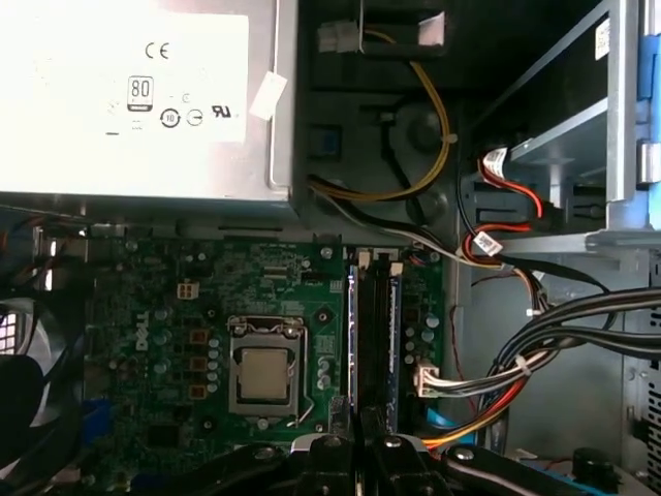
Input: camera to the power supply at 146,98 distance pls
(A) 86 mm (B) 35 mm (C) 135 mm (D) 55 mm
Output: C
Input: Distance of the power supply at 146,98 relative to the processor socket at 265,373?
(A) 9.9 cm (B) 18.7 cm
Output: B
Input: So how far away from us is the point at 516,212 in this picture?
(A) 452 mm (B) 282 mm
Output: B
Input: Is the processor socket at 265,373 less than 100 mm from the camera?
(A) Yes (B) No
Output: B
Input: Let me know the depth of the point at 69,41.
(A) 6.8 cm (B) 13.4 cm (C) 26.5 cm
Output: B
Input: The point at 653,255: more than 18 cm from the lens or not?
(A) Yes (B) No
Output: A
